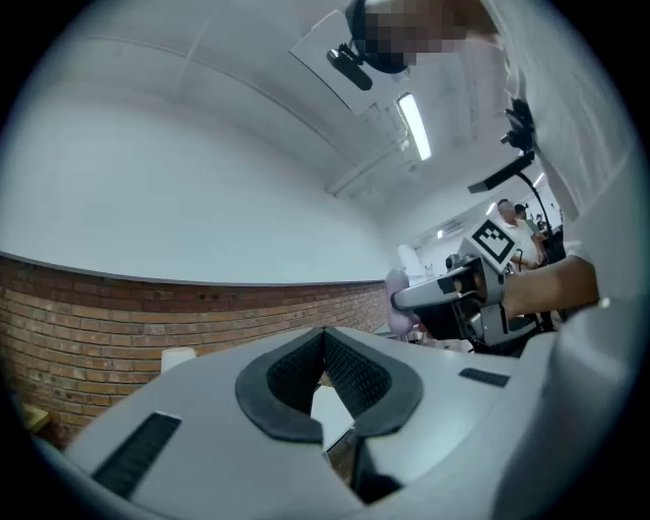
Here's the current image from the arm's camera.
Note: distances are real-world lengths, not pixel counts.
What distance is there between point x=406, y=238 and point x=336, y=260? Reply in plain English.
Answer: My estimate is 7.3 feet.
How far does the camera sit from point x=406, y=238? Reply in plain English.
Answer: Approximately 10.0 feet.
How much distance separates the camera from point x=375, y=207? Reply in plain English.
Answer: That's 11.1 feet.
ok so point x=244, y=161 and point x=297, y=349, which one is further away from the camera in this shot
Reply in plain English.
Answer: Point x=244, y=161 is further away.
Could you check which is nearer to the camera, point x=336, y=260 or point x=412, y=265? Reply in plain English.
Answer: Point x=336, y=260 is closer to the camera.
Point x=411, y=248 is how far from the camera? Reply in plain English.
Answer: The camera is 20.5 feet from point x=411, y=248.
